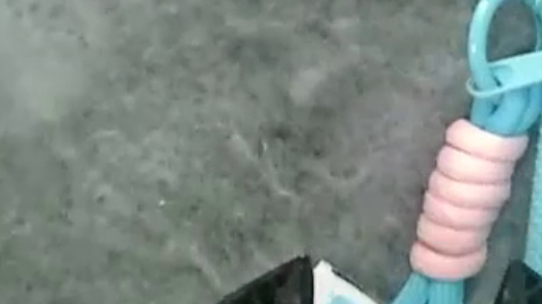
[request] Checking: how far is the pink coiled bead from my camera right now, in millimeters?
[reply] ~135 millimetres
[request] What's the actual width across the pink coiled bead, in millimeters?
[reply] ~15 millimetres
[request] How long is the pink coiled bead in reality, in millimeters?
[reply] ~31 millimetres
